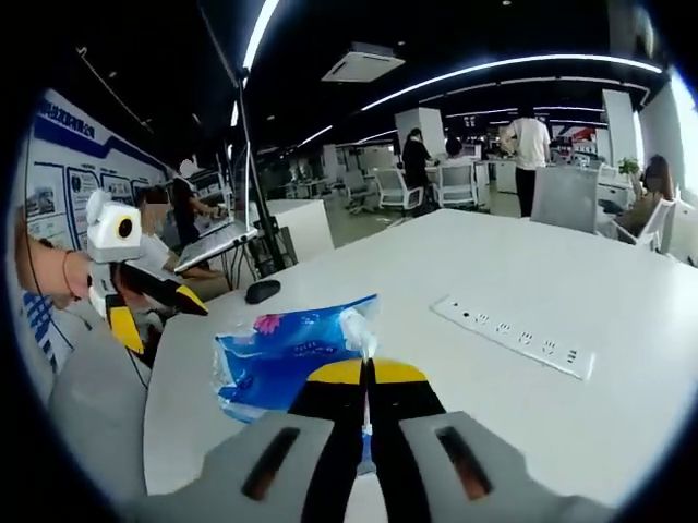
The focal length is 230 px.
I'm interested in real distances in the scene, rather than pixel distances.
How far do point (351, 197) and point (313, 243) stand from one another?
120.09 inches

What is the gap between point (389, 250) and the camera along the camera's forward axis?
683 mm

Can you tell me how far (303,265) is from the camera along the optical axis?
0.697 metres

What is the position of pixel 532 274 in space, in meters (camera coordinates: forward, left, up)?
(0.399, -0.374, -0.045)

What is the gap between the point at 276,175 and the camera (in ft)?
17.022

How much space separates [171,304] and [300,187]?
18.598 feet

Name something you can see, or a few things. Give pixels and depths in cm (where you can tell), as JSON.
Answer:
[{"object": "power strip", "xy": [513, 336], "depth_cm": 27.4}, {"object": "blue pack", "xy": [286, 360]}]

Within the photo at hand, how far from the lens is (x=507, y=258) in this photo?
48.5cm

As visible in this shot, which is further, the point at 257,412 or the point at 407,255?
the point at 407,255

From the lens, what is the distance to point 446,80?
3.661m

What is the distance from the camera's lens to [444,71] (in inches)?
120.35

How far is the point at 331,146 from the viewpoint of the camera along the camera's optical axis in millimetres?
5354

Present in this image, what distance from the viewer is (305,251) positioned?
6.862 ft

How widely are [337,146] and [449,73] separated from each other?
10.855 ft

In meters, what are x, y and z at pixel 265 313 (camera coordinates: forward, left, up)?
(0.473, 0.214, -0.134)

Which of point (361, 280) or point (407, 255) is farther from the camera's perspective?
point (407, 255)

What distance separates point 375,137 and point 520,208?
15.493 feet

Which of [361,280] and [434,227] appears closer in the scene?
[361,280]
